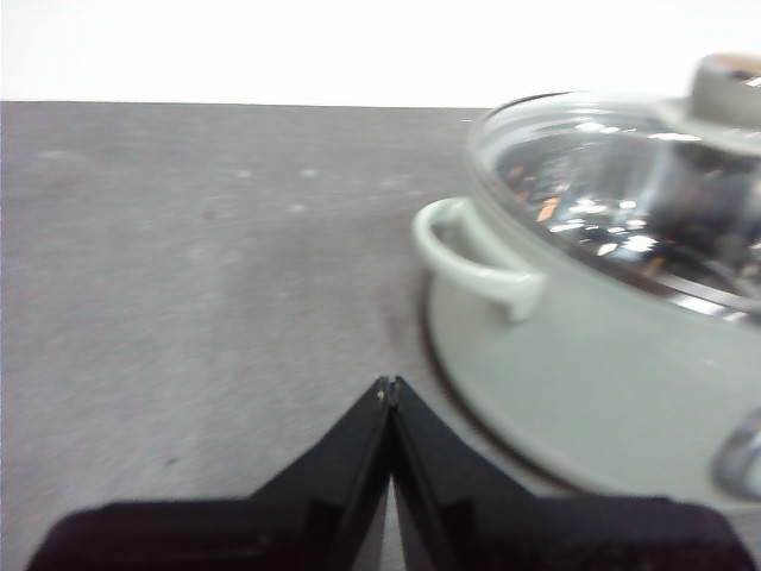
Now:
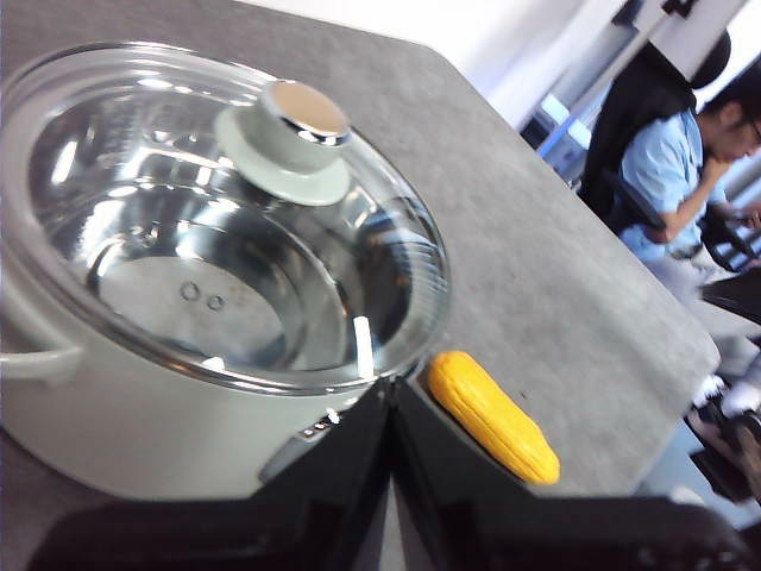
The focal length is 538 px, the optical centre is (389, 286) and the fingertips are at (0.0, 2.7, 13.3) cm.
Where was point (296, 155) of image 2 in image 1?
[743, 106]
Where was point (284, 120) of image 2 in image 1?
[731, 76]
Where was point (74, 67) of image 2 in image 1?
[518, 116]
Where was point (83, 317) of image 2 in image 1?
[548, 237]
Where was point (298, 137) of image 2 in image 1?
[746, 86]
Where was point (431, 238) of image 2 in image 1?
out of view
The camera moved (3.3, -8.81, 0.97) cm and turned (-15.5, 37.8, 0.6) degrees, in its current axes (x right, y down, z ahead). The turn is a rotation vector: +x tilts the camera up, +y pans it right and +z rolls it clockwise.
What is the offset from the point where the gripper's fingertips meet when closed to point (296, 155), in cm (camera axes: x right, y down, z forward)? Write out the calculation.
Match in image 1: (743, 106)
Lens distortion: small
With the camera's turn undone = (743, 106) rotated by (15.5, -37.8, -0.6) degrees = (359, -31)
Shift in y = -31 - 155 = -186 px
Pixels from centre = -31 - 286 = -317 px
Depth = (focal length × move down - pixels from centre × move ahead) / shift = (538 × (-8.81) - (-317) × 0.97) / (-186) = (-4739.78 - (-307.49)) / (-186) = -4432.29 / (-186) = 23.8 cm
Right of the camera = (x - centre x) × depth / focal length = (296 - 389) × 23.8 / 538 = -4.1 cm
Down from the camera = (y - centre y) × depth / focal length = (155 - 286) × 23.8 / 538 = -5.8 cm
From the fingertips = (right, down, depth) - fingertips = (-4.1, -5.8, 23.8) - (0.0, 2.7, 13.3) = (-4.1, -8.5, 10.5) cm
Between the fingers? no
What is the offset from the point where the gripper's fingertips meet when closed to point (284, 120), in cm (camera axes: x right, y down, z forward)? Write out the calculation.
Match in image 1: (731, 76)
Lens distortion: small
With the camera's turn undone = (731, 76) rotated by (15.5, -37.8, -0.6) degrees = (351, -66)
Shift in y = -66 - 120 = -186 px
Pixels from centre = -66 - 286 = -352 px
Depth = (focal length × move down - pixels from centre × move ahead) / shift = (538 × (-8.81) - (-352) × 0.97) / (-186) = (-4739.78 - (-341.44)) / (-186) = -4398.34 / (-186) = 23.6 cm
Right of the camera = (x - centre x) × depth / focal length = (284 - 389) × 23.6 / 538 = -4.6 cm
Down from the camera = (y - centre y) × depth / focal length = (120 - 286) × 23.6 / 538 = -7.3 cm
From the fingertips = (right, down, depth) - fingertips = (-4.6, -7.3, 23.6) - (0.0, 2.7, 13.3) = (-4.6, -10.0, 10.3) cm
Between the fingers? no
